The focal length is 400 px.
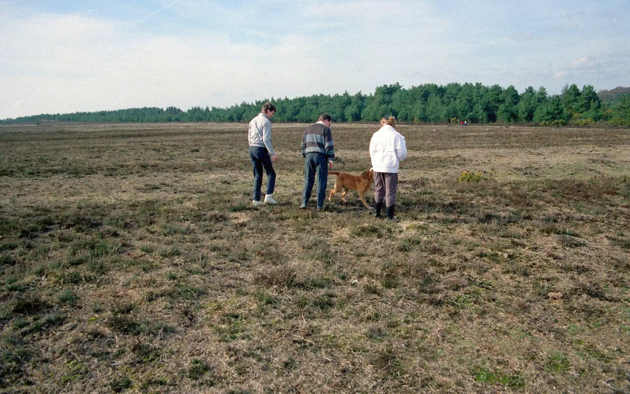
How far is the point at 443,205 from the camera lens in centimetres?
923

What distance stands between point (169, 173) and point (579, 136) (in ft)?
123

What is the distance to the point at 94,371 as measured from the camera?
3252 millimetres

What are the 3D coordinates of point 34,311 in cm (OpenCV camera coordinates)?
(-293, 120, 413)

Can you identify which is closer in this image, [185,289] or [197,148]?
[185,289]

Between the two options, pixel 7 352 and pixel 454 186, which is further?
pixel 454 186

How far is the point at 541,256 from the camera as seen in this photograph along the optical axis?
6004mm

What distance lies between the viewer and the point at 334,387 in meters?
3.11

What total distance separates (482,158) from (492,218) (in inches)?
500

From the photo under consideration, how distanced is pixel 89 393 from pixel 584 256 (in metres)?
6.56

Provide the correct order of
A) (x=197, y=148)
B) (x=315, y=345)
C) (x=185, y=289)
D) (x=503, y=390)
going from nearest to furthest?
(x=503, y=390), (x=315, y=345), (x=185, y=289), (x=197, y=148)

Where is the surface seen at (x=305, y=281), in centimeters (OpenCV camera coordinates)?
(-12, 105, 493)

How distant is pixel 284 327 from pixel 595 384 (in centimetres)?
264

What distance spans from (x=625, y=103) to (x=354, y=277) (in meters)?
88.7

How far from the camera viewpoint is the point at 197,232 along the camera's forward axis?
710 cm

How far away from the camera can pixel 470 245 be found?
6.37 meters

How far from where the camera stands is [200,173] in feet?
49.2

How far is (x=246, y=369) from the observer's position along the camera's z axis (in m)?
3.30

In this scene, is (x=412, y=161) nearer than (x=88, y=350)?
No

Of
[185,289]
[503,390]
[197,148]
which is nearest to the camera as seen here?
[503,390]

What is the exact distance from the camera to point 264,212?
841 cm

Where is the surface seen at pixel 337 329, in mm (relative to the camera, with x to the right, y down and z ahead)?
(220, 1309, 3930)

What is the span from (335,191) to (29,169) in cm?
1314
